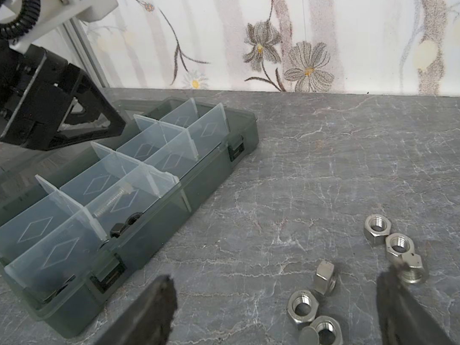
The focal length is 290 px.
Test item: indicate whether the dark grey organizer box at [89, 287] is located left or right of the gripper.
Left

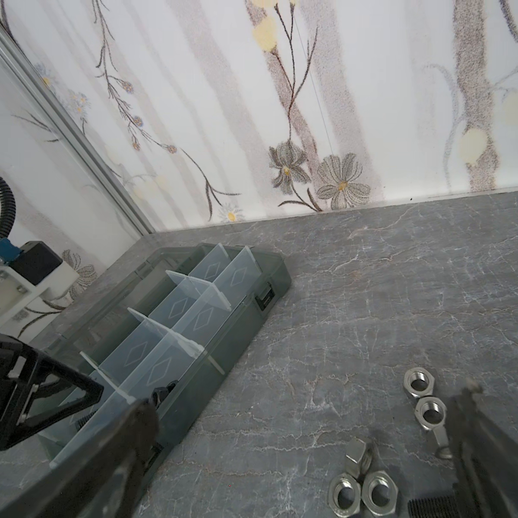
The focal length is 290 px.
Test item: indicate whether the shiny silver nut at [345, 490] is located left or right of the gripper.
Right

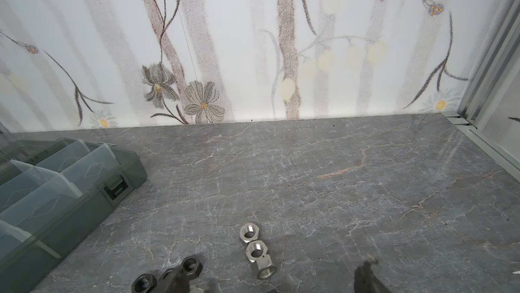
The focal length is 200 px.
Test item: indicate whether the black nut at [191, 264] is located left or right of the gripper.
Left

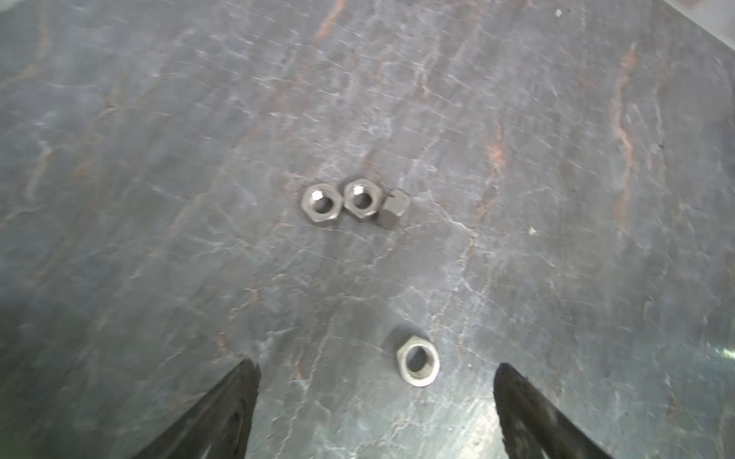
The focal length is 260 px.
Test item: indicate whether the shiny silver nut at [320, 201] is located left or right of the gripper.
Left

